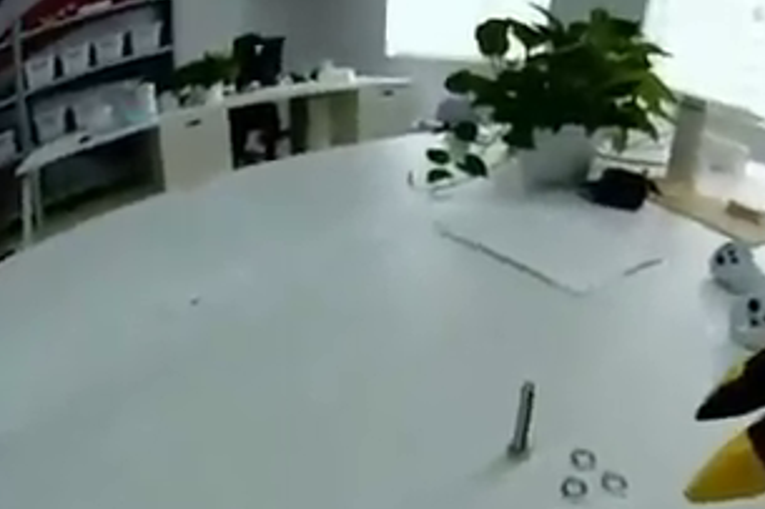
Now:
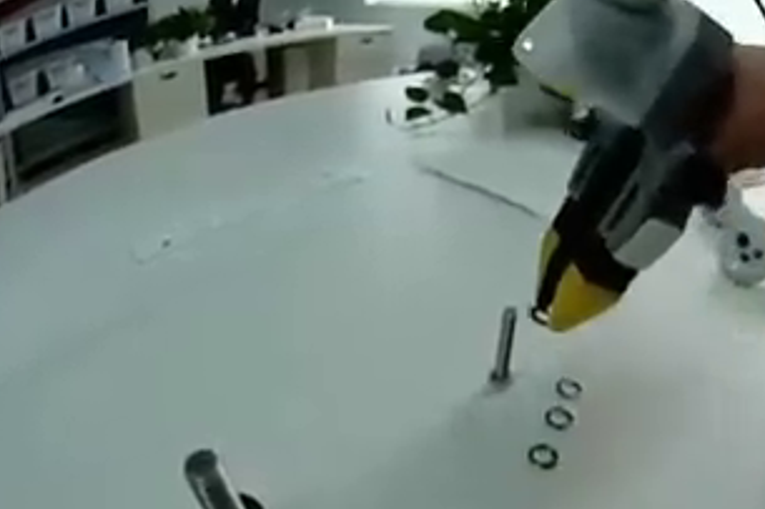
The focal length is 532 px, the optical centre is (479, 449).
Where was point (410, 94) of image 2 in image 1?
[431, 155]
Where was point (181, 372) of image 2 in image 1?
[210, 431]
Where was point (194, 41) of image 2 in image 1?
[219, 88]
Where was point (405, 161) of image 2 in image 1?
[426, 225]
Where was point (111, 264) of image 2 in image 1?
[139, 317]
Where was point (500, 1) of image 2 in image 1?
[517, 61]
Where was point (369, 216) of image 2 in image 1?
[392, 282]
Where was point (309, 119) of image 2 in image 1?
[333, 177]
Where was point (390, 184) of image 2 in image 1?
[411, 249]
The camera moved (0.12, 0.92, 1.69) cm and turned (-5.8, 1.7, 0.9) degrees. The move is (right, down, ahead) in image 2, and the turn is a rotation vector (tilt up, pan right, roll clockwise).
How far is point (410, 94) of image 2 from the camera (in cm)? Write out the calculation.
Match in image 1: (431, 155)
Lens distortion: too large to triangulate
Depth by eye ≈ 70.8 cm
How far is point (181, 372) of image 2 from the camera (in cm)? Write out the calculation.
Match in image 1: (210, 431)
Lens distortion: too large to triangulate
Depth by eye ≈ 34.8 cm
